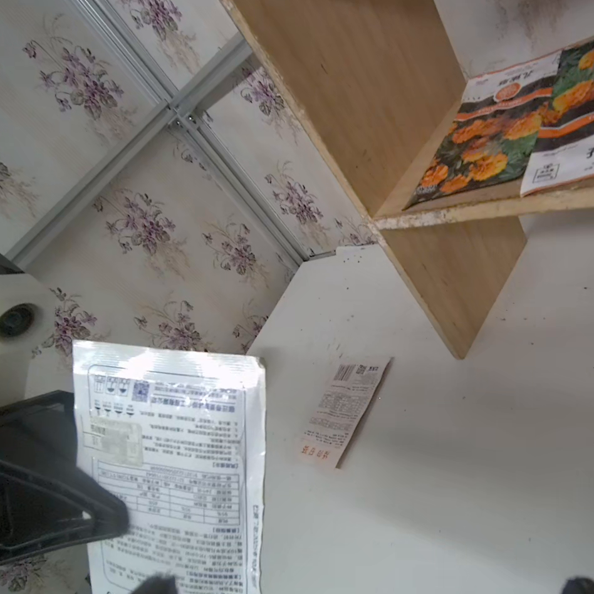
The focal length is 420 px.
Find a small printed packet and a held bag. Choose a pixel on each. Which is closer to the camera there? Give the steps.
Small printed packet: at (344, 413), depth ≈ 60.1 cm
Held bag: at (183, 480), depth ≈ 20.0 cm
Depths: 20.0 < 60.1
Closer: held bag
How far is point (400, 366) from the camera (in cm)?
59.0
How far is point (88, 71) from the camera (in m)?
0.733
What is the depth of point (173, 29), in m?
0.714
